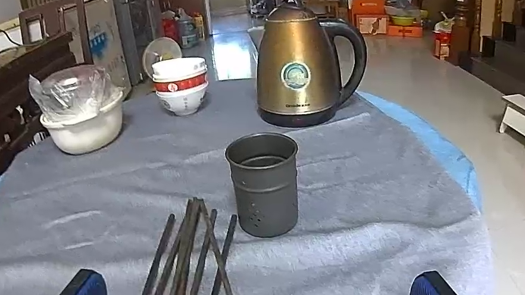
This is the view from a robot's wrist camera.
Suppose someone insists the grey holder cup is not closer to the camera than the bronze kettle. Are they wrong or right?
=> Wrong
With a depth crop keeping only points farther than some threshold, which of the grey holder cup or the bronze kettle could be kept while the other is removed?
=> The bronze kettle
